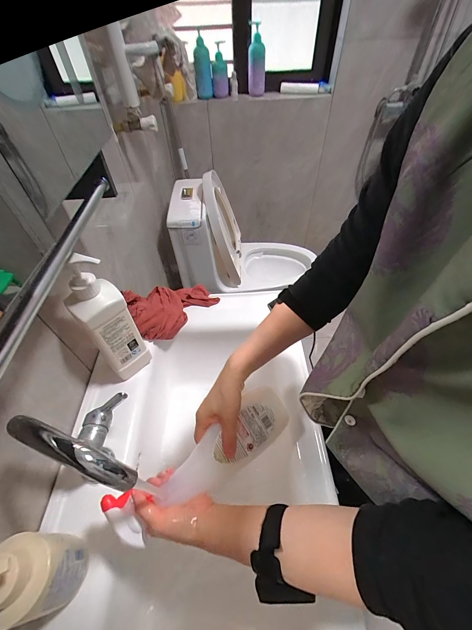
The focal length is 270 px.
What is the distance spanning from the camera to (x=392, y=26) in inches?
43.11

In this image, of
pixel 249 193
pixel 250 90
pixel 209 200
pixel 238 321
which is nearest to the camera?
pixel 238 321

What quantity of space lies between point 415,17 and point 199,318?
59.03 inches

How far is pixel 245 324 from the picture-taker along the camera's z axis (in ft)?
2.267

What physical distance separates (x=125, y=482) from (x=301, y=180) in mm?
1699

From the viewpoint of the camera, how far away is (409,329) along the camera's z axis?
15.9cm

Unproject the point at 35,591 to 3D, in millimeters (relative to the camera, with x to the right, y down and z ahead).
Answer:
(-220, 304, 299)

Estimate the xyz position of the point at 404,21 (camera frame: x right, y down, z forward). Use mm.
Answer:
(672, -1170, 1088)

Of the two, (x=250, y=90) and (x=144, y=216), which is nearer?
(x=144, y=216)

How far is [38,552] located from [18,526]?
0.100 m

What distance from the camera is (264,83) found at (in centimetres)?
131.4

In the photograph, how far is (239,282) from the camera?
1.324m

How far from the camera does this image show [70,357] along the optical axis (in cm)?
52.3

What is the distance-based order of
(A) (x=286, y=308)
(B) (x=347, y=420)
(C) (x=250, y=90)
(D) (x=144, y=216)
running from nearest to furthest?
(B) (x=347, y=420) < (A) (x=286, y=308) < (D) (x=144, y=216) < (C) (x=250, y=90)

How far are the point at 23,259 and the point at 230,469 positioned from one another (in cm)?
185.9

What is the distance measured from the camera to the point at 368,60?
118.7cm

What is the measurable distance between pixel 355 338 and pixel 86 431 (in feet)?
1.436

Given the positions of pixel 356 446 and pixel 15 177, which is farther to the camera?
pixel 15 177

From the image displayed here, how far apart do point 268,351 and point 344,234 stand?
0.664 feet

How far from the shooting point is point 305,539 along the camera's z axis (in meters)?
0.291

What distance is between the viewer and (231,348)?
701 millimetres

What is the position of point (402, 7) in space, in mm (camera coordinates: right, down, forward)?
(644, -1191, 1056)

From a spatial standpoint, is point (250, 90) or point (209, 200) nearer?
point (209, 200)
